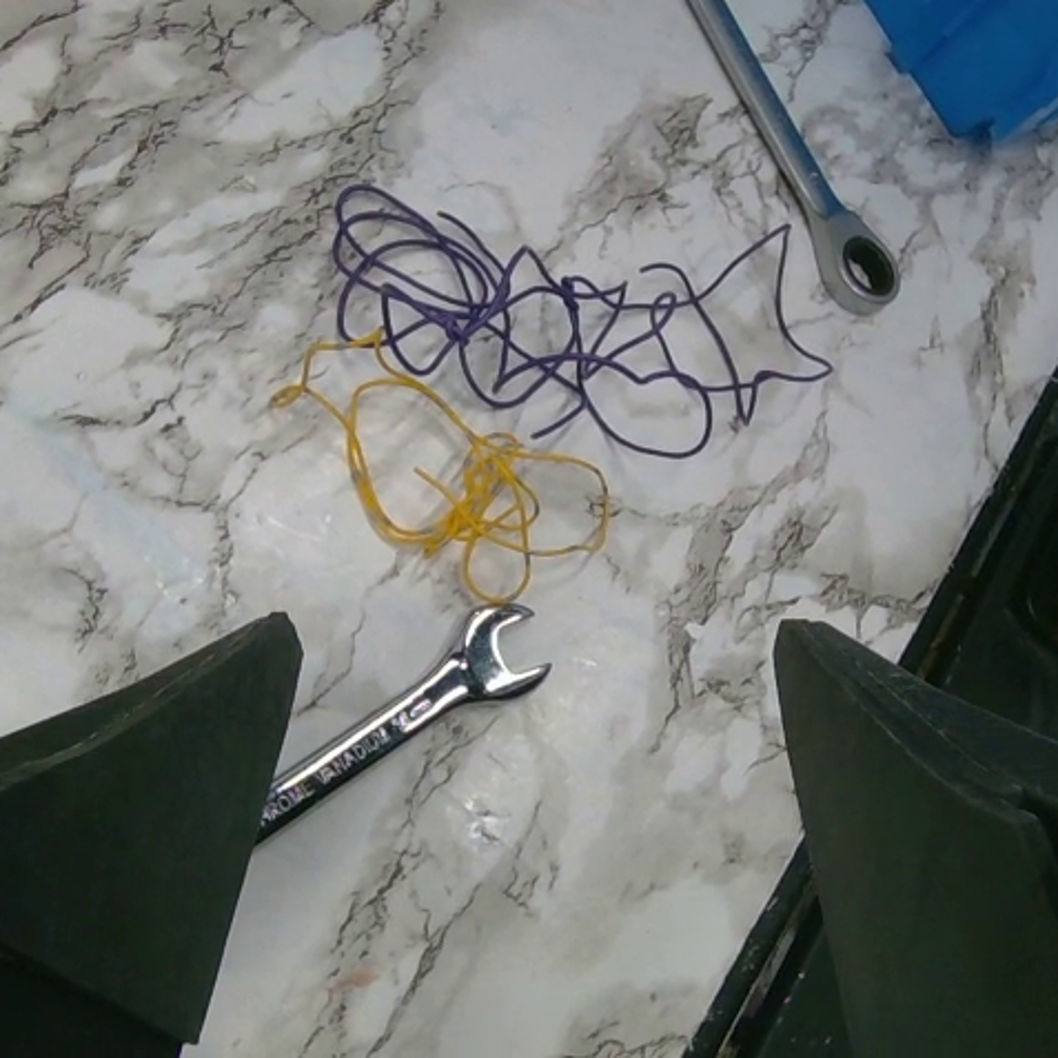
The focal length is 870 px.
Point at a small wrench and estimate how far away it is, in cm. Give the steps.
Location: (855, 260)
Opposite edges: (713, 49), (880, 305)
Apparent span = √((880 - 713)² + (305 - 49)²) = 306 px
Real span ≈ 13.8 cm
Distance from the camera = focal length · real span / apparent span = 870 · 13.8 / 306 = 39.2 cm
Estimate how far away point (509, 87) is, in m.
0.325
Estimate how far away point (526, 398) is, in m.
0.289
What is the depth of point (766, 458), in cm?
32.7
